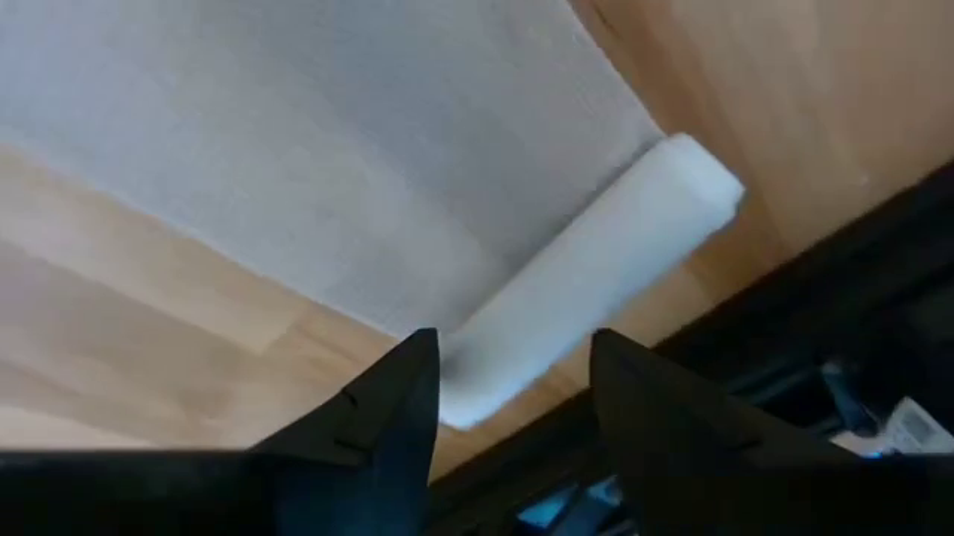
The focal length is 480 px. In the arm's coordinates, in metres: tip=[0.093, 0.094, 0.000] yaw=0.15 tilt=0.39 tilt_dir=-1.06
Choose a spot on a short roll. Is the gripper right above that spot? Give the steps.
Short roll: at (598, 276)
Spot straight below the gripper: (522, 346)
Gap right in the picture ~ 0.016 m
Gap up in the picture ~ 0.018 m
Picture right, in the arm's axes = (cos(yaw), sin(yaw)) = (cos(0.15), sin(0.15)) = (0.989, 0.149)
Picture up, in the arm's axes = (-sin(yaw), cos(yaw)) = (-0.149, 0.989)
Move = gap right * picture right + gap up * picture up = 0.016 * (0.989, 0.149) + 0.018 * (-0.149, 0.989) = (0.013, 0.020) m
Target = tip + move = (0.093, 0.094) + (0.013, 0.020) = (0.106, 0.114) m
Length of the move = sqrt(0.013**2 + 0.020**2) = 0.024 m
Lined up (within 0.02 m)? 0.024 >= 0.02, so no
